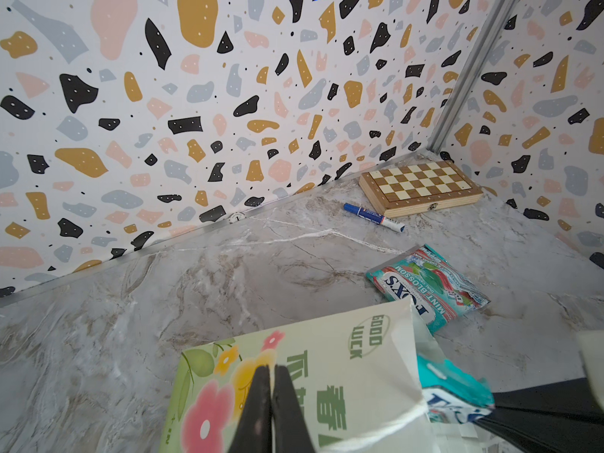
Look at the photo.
Question: What distance separates point [529, 59] from the camera?
Answer: around 0.594 meters

Question: What is the true 3D distance from point [491, 171] to point [143, 343]?
Answer: around 0.864 meters

Question: At what distance from the camera does point [143, 343] appear?
Answer: around 0.365 meters

Question: How much distance separates the camera from point [139, 420]?
Answer: around 0.306 meters

Question: At what distance from the camera does point [501, 202] appear?
Answer: around 0.646 meters

